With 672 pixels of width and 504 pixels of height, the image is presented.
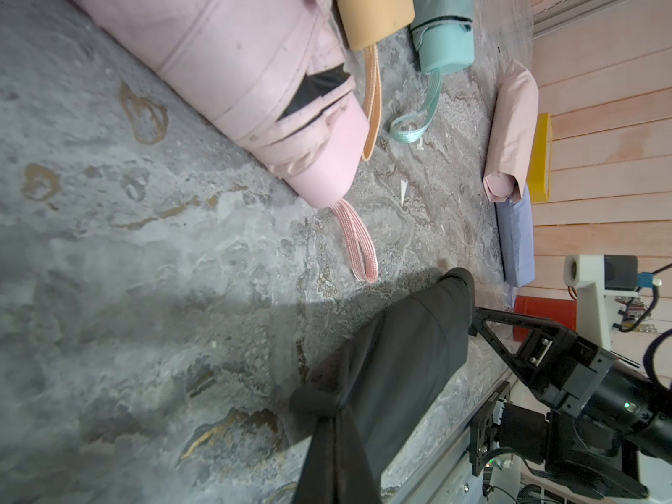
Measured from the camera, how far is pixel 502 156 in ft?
1.13

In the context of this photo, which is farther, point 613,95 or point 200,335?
point 613,95

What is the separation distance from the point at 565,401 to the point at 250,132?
32.2cm

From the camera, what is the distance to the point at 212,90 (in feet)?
0.27

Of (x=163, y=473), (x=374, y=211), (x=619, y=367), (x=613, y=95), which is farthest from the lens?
(x=613, y=95)

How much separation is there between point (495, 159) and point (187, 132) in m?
0.36

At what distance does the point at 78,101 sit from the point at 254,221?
0.06 meters

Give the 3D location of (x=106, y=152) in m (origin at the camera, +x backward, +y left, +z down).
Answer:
(-0.083, 0.068, -0.027)

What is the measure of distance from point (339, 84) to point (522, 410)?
0.48m

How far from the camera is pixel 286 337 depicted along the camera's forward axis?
13.3cm

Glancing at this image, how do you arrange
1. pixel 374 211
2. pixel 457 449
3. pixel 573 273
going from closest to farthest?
pixel 374 211 < pixel 573 273 < pixel 457 449

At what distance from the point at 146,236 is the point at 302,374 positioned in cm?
9.1

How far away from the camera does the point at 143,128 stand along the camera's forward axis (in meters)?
0.09

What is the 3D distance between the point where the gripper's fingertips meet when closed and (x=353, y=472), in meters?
0.03

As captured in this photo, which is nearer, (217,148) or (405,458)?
(217,148)

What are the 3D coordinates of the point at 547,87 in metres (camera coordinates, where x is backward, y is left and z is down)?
(-0.673, -0.496, -0.360)

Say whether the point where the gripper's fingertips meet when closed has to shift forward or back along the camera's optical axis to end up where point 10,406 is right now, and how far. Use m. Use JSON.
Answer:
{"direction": "back", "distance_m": 0.025}

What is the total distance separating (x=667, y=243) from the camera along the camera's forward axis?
0.54 metres

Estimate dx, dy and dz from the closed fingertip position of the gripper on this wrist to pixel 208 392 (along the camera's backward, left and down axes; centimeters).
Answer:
(-1.2, 4.8, -0.3)

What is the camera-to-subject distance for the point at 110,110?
0.276 feet

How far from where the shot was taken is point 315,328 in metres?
0.15

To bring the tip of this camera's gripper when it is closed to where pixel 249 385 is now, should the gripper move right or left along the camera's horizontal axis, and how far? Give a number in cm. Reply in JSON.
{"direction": "left", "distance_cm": 3.6}

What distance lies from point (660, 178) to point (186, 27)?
0.83m

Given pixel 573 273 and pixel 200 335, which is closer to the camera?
pixel 200 335

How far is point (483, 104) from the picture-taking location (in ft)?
1.19

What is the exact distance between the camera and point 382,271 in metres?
0.19

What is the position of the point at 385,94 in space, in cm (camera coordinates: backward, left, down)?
(-19.4, -3.4, -10.0)
